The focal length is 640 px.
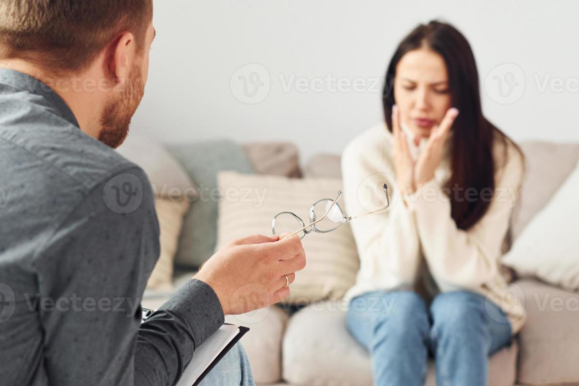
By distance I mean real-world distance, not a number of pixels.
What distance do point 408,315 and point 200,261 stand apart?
861 millimetres

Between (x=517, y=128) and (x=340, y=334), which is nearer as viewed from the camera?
(x=340, y=334)

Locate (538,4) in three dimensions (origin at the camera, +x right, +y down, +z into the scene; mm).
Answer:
(960, -729, 2512)

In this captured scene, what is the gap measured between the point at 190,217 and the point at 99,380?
5.23 ft

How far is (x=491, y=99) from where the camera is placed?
260 centimetres

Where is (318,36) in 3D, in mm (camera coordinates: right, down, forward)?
(120, -646, 2672)

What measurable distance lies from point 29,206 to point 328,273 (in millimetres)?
1419

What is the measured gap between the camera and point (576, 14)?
8.17 ft

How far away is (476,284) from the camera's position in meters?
1.66

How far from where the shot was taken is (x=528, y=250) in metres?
2.08

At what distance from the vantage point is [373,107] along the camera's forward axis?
2693 millimetres

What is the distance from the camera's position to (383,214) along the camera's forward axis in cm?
180

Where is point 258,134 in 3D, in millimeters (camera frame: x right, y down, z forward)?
(-135, -251, 2773)

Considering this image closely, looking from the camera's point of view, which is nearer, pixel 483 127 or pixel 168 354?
pixel 168 354

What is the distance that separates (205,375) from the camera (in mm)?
848

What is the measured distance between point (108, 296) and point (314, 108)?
2.17m

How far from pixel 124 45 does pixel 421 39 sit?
46.6 inches

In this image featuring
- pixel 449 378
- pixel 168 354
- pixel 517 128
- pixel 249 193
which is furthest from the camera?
pixel 517 128

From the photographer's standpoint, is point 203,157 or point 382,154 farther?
point 203,157

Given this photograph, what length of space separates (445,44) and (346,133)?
38.1 inches

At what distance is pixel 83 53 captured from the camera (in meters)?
0.78

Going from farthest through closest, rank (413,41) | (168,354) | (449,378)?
(413,41) → (449,378) → (168,354)

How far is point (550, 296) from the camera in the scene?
1.91 metres
